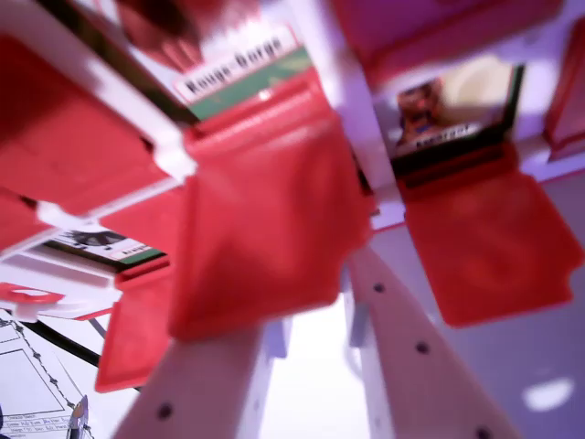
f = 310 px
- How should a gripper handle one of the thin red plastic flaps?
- Gently, by its edge, without bending it
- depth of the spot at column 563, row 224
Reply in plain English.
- From the viewpoint of this photo, the spot at column 563, row 224 is 6.0 cm away.
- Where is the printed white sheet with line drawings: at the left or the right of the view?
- At the lower left
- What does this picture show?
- A tilted close-up of red plastic flaps and small picture cards with name labels, set in a white frame, with gripper fingers at the bottom and a printed sheet at the lower left.
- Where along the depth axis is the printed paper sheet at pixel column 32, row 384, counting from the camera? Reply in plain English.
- The z-distance from the camera to the printed paper sheet at pixel column 32, row 384 is 16.7 cm.
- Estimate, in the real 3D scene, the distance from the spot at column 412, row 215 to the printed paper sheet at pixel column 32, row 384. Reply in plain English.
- The vector from the spot at column 412, row 215 to the printed paper sheet at pixel column 32, row 384 has a length of 21.3 cm.
